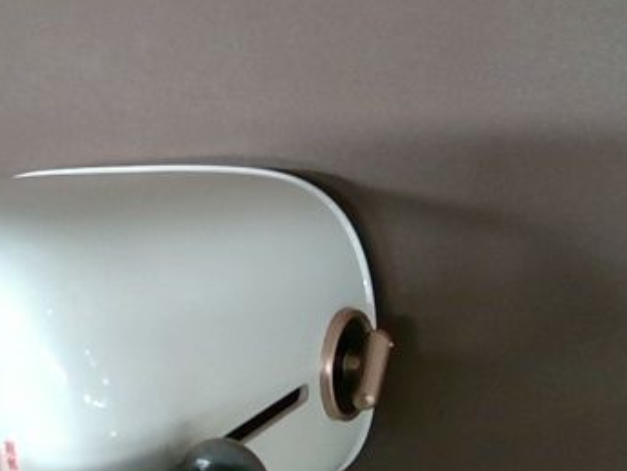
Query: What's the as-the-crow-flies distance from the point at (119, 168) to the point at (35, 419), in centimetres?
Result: 19.2 centimetres
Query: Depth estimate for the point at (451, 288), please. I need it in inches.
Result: 10.7 inches
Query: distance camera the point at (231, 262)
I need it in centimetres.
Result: 20.5 centimetres
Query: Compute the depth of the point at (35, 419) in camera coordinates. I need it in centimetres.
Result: 15.2 centimetres
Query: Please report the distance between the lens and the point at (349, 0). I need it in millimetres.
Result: 273 millimetres
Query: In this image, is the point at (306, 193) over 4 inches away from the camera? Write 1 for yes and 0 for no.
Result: 1
